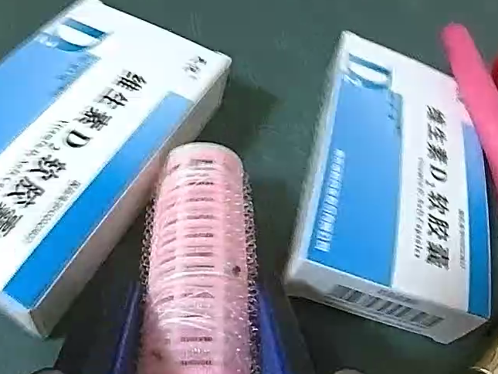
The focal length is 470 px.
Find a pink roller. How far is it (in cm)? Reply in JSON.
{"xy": [198, 265], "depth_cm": 11.1}
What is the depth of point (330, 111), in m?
0.154
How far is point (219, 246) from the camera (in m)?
0.115
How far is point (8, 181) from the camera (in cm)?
12.1
